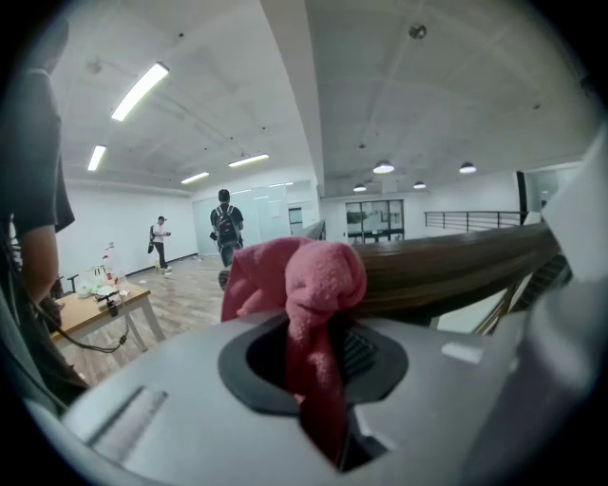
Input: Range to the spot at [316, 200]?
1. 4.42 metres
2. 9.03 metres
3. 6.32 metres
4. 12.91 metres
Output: 1
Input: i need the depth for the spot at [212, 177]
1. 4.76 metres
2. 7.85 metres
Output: 1
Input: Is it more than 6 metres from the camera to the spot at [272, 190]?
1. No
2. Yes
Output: 1
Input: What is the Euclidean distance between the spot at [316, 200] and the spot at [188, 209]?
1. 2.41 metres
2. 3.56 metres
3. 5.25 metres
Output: 3
